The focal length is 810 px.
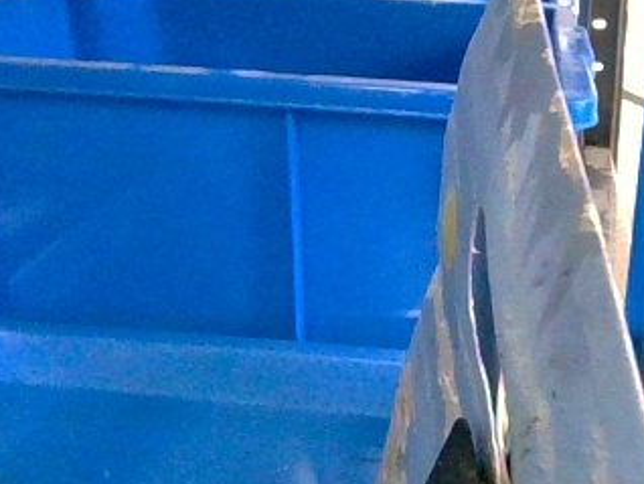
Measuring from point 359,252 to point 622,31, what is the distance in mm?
521

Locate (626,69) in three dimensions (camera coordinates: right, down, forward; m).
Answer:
(0.319, -0.181, 0.823)

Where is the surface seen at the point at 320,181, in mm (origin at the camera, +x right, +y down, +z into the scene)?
(1, -30, 409)

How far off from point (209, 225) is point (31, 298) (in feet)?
0.418

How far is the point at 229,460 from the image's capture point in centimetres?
40.5

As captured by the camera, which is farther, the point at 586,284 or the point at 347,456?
the point at 347,456

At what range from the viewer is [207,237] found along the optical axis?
0.440 m

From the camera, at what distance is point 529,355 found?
8.0cm

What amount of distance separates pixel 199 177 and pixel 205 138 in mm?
22

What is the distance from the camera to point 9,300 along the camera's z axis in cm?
49.5

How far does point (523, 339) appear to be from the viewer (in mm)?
82

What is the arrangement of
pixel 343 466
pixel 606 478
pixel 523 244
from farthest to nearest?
pixel 343 466 > pixel 523 244 > pixel 606 478

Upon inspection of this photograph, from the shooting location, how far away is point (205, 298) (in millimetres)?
457

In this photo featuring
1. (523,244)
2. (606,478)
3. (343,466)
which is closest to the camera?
(606,478)

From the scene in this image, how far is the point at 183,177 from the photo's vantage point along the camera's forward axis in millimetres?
429

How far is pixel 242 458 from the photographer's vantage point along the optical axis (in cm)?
40.6

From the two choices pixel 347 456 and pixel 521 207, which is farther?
pixel 347 456

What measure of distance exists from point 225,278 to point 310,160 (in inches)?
3.37

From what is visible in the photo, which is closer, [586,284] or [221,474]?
[586,284]

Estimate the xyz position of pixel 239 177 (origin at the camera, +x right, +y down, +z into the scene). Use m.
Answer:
(-0.040, -0.032, 0.420)

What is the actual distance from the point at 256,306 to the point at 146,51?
1.354 feet

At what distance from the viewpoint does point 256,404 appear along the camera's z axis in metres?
0.445

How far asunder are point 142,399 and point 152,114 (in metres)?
0.156
